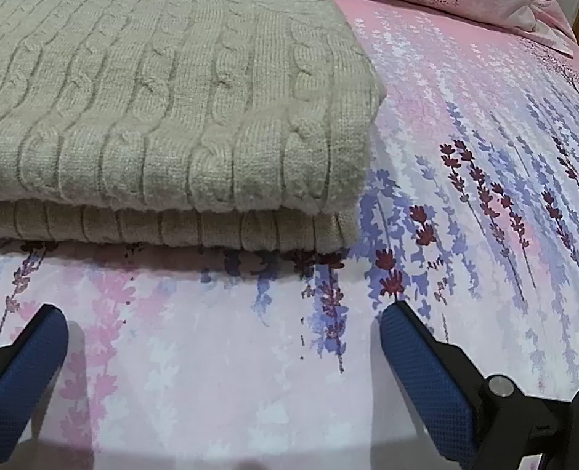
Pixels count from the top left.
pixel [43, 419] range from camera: 3.3 in
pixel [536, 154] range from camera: 7.6 in
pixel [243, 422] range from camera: 3.8 in
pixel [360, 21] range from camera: 10.5 in
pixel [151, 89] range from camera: 4.7 in
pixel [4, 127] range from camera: 3.5 in
